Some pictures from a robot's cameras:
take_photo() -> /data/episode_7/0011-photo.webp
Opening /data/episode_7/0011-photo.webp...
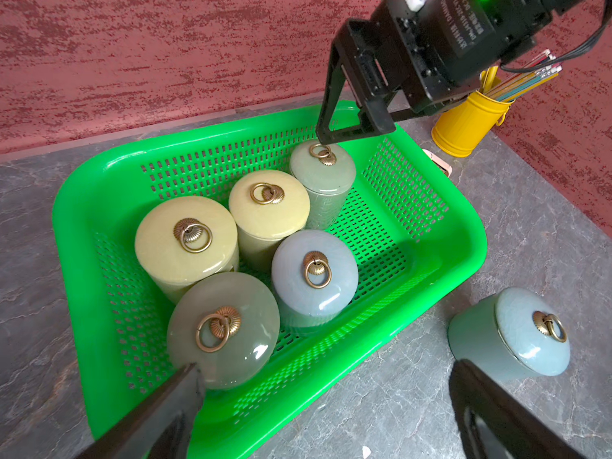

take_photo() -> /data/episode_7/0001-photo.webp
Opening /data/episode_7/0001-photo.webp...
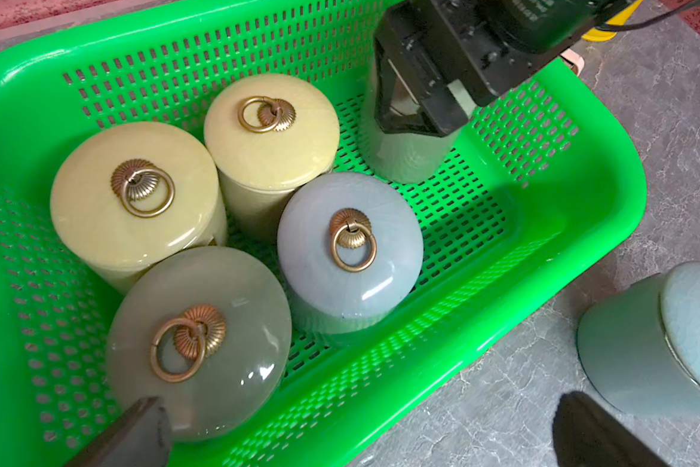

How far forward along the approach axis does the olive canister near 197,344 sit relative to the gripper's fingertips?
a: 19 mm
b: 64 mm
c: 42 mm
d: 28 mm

b

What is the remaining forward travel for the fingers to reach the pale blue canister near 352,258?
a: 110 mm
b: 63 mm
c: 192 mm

a

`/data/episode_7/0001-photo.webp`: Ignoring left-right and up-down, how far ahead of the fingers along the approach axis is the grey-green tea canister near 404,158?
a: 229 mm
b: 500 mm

a

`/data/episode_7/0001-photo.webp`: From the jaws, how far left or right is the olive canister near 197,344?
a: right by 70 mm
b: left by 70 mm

b

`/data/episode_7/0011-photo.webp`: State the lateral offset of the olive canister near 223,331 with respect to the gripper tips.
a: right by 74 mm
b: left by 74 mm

b

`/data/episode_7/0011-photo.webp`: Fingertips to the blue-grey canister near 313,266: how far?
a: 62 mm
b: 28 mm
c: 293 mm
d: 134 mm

d

